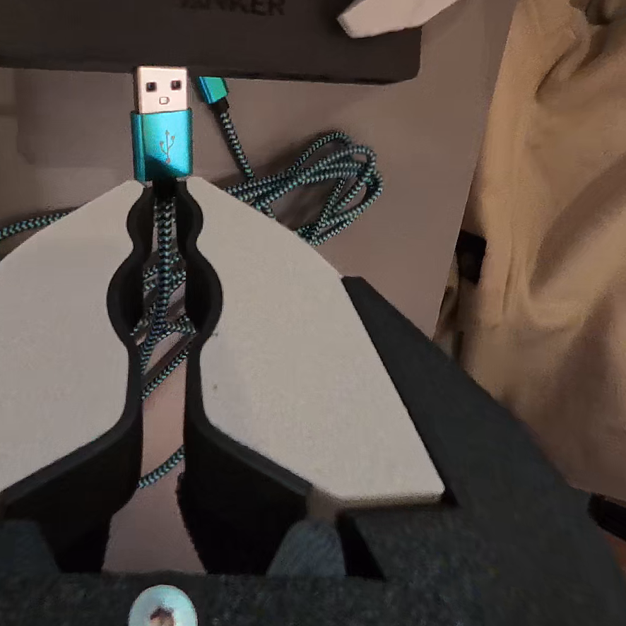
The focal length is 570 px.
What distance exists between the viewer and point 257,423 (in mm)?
74

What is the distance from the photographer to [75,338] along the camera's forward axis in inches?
3.06

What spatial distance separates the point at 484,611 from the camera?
2.51 inches

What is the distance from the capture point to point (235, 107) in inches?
8.44

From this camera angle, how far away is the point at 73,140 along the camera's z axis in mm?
177

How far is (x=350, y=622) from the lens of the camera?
0.184ft

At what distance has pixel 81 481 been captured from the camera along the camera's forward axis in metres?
0.066

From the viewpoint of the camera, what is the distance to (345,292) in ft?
0.316
